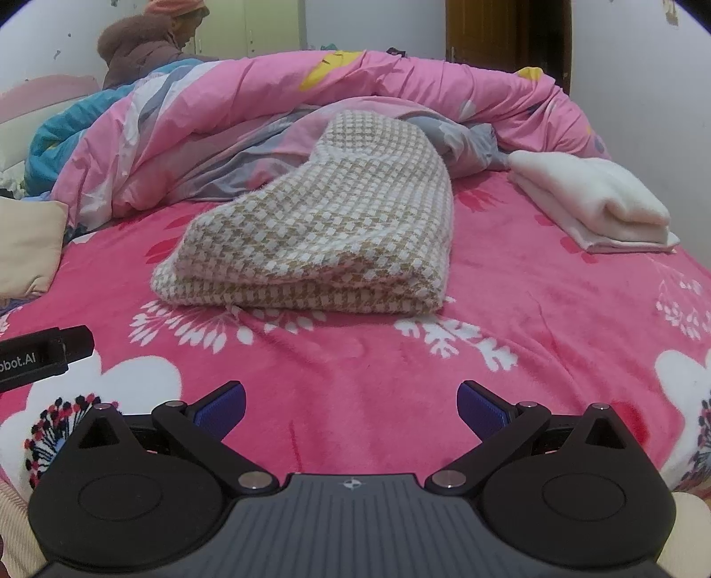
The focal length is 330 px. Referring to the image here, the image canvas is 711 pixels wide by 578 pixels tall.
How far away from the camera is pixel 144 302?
31.7cm

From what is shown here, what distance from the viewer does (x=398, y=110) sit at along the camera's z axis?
483 mm

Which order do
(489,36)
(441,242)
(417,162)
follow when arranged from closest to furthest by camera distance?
(441,242)
(417,162)
(489,36)

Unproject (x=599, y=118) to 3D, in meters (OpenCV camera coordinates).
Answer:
(1.337, -1.003, 1.214)

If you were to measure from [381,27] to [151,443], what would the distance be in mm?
2701

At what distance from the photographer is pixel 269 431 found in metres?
0.196

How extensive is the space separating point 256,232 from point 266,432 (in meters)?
0.146

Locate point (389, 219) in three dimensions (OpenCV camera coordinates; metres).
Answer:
(0.033, -0.076, 0.294)

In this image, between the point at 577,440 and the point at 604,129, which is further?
the point at 604,129

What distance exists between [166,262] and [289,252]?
15.8 centimetres

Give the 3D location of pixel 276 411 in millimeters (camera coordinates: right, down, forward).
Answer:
(-51, 71, 209)

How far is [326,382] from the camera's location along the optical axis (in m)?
0.226

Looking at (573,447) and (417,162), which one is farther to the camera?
(417,162)

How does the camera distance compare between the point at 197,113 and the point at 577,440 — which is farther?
the point at 197,113

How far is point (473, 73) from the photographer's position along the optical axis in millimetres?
568

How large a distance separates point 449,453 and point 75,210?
0.722 metres

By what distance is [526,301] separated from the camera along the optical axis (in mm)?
284

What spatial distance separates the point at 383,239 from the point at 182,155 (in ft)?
1.545

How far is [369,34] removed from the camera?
183.8cm

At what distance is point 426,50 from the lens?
1.886 metres

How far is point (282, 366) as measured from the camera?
9.46 inches

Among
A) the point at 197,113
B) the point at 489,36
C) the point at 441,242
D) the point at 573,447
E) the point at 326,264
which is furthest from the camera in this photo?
the point at 489,36

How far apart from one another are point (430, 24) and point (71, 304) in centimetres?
269.3
